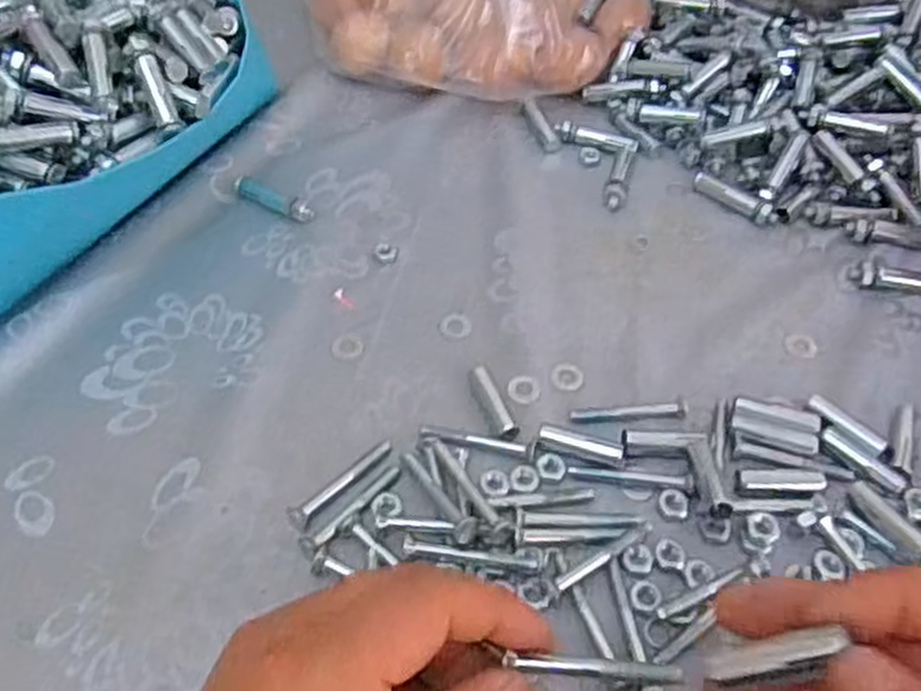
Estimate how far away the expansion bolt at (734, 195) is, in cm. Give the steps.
Edge pixels: (693, 177), (776, 221)
Physical size ≈ 5.8 cm
Size in the image = √((776 - 693)² + (221 - 177)²) = 94 px
Focal length ≈ 840 px
Distance from the camera = focal length · physical size / size in the image = 840 · 5.8 / 94 = 51.8 cm
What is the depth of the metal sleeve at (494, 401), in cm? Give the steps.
Edge pixels: (474, 367), (512, 439)
Physical size ≈ 4.0 cm
Size in the image = √((512 - 474)² + (439 - 367)²) = 81 px
Distance from the camera = focal length · physical size / size in the image = 840 · 4.0 / 81 = 41.5 cm
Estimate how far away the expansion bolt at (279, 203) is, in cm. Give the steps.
Edge pixels: (233, 184), (313, 218)
Physical size ≈ 5.3 cm
Size in the image = √((313 - 233)² + (218 - 184)²) = 87 px
Distance from the camera = focal length · physical size / size in the image = 840 · 5.3 / 87 = 51.2 cm
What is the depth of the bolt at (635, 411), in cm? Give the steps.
Edge pixels: (568, 416), (687, 409)
Physical size ≈ 5.8 cm
Size in the image = √((687 - 568)² + (416 - 409)²) = 119 px
Distance from the camera = focal length · physical size / size in the image = 840 · 5.8 / 119 = 40.9 cm
